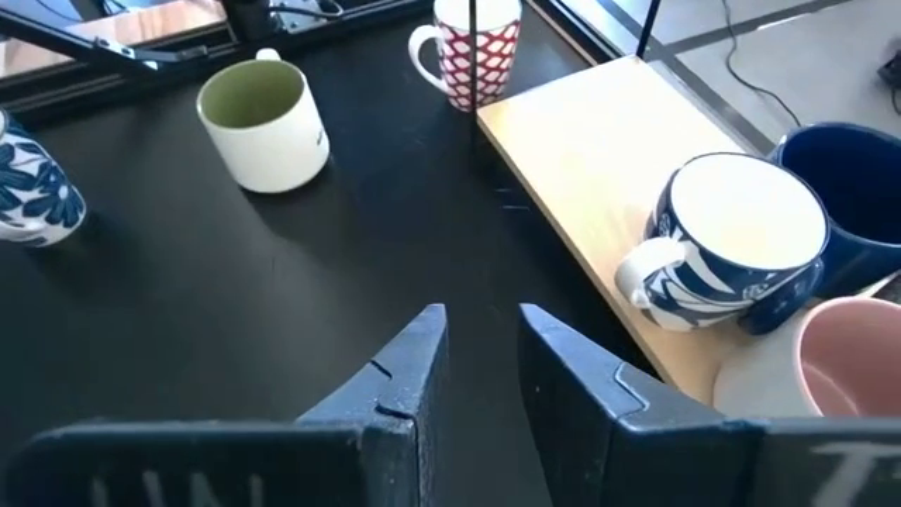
Should the TCP slide left or right to align with the handle @ (658, 252)?
1) right
2) left
1
Which direction along each gripper axis, and how far, to get the fingertips on the red-print mug @ (455, 51)?
1) left by 3 mm, down by 83 mm, forward by 391 mm
2) left by 3 mm, up by 83 mm, forward by 391 mm
2
Does the end effector need a leftward or rightward shift to align with the blue-patterned white mug @ (724, 262)?
1) right
2) left
1
The blue-patterned white mug @ (724, 262): still ahead of the fingertips after they advance 200 mm in the direction they face?
1) No
2) Yes
1
Ignoring left-right and up-down, how far ahead of the fingers along the gripper's pointing direction is the handle @ (658, 252)?
1) 292 mm
2) 137 mm
2
